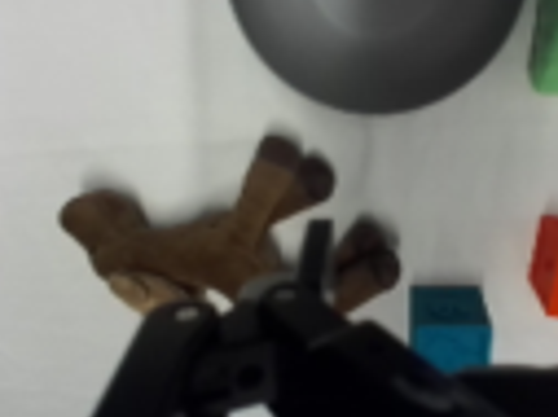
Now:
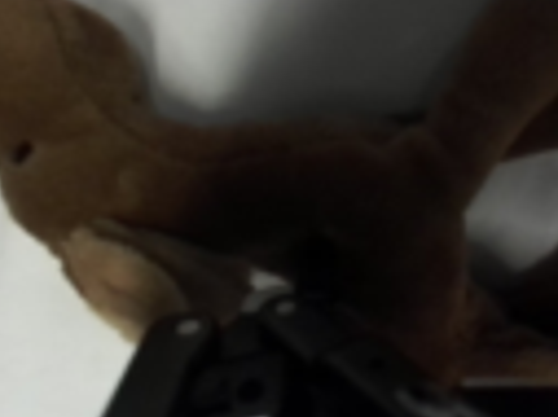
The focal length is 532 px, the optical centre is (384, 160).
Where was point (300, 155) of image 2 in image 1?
[201, 238]
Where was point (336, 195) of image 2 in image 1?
[214, 249]
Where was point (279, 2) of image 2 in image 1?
[195, 178]
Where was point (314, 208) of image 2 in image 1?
[208, 255]
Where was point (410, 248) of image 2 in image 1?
[241, 262]
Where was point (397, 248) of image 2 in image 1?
[237, 263]
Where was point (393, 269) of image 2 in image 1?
[237, 270]
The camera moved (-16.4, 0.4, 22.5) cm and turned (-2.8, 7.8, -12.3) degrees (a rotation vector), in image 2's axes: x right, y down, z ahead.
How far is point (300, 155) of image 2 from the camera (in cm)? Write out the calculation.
Same point in image 1: (201, 238)
Lens distortion: small
Corrected for the turn = (201, 238) rotated by (2.8, -7.8, 12.3) degrees = (106, 165)
Shift in x = 106 - 300 = -194 px
Pixels from centre = 106 - 384 = -278 px
Depth = (focal length · move right - pixels from centre · move ahead) / shift = (532 · (-16.4) - (-278) · 22.5) / (-194) = (-8724.8 - (-6255)) / (-194) = -2469.8 / (-194) = 12.7 cm
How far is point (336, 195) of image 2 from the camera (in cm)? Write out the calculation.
Same point in image 1: (214, 249)
Lens distortion: small
Corrected for the turn = (214, 249) rotated by (2.8, -7.8, 12.3) degrees = (118, 179)
Shift in x = 118 - 336 = -218 px
Pixels from centre = 118 - 384 = -266 px
Depth = (focal length · move right - pixels from centre · move ahead) / shift = (532 · (-16.4) - (-266) · 22.5) / (-218) = (-8724.8 - (-5985)) / (-218) = -2739.8 / (-218) = 12.6 cm
